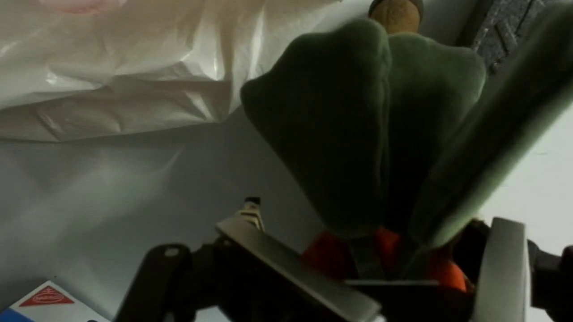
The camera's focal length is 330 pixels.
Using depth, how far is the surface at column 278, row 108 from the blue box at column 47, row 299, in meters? roughly 0.319 m
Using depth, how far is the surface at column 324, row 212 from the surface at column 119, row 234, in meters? roughly 0.244 m
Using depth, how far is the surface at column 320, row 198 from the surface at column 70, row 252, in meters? roughly 0.290 m
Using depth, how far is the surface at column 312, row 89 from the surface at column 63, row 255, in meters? roughly 0.310 m
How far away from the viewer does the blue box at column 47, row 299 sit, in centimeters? I'd estimate 30.7 cm.
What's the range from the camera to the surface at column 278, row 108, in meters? Approximately 0.132 m.
